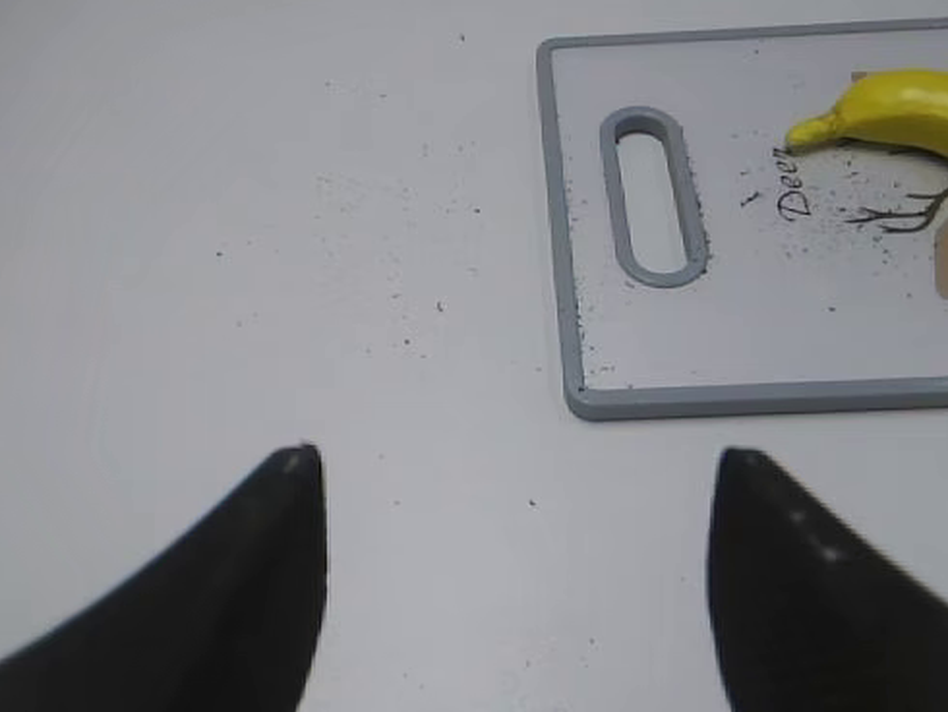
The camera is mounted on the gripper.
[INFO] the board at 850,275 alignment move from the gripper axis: 143mm right; 72mm down.
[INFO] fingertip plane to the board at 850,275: 276mm.
